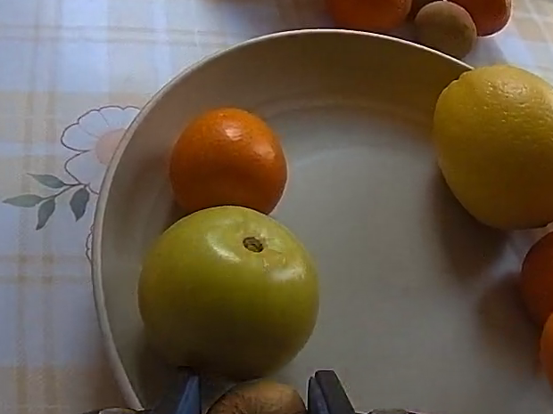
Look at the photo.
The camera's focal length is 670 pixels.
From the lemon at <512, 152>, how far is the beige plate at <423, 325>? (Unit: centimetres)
7 centimeters

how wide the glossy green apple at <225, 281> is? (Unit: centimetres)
4 centimeters

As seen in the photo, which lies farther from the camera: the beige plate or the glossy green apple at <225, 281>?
The beige plate

